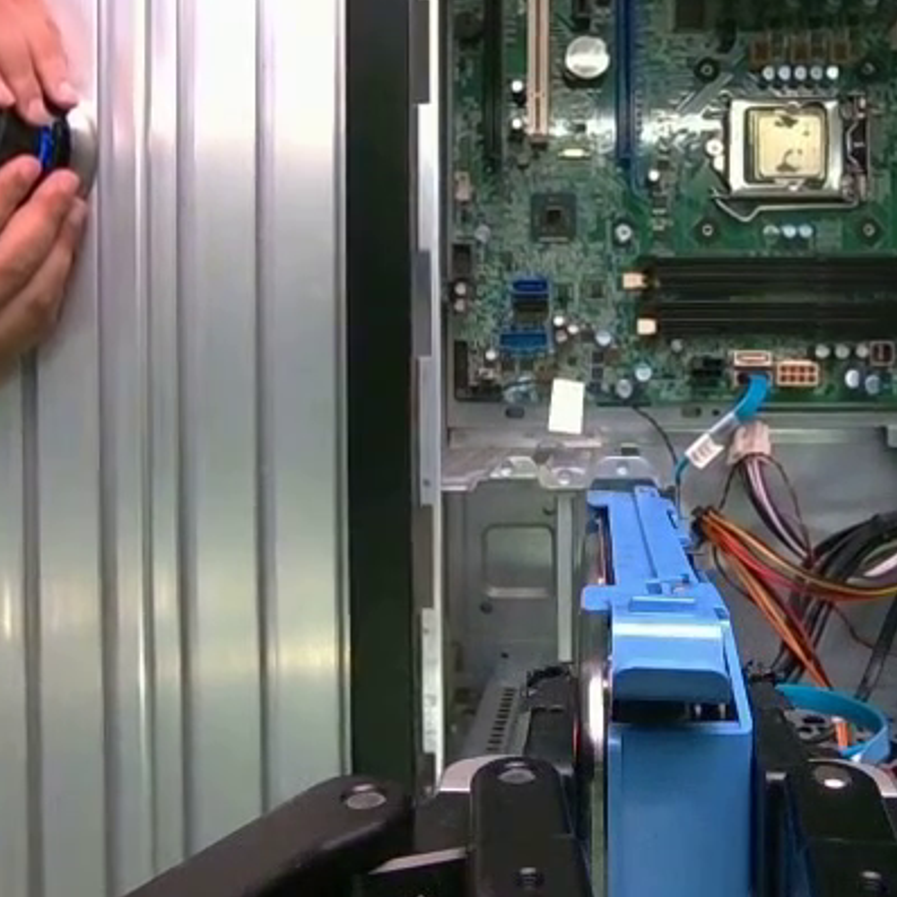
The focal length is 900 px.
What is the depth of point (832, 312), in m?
0.414
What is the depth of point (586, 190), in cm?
42.1
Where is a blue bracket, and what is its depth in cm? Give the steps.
Position in the image: (678, 733)
Edge pixels: (611, 702), (743, 689)
Span in the image = √((743 − 611)² + (702 − 689)²) = 133 px
Physical span ≈ 2.0 cm
Distance = focal length × physical span ÷ span in the image = 900 × 2.0 ÷ 133 = 13.5 cm
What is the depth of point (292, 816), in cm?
10.2
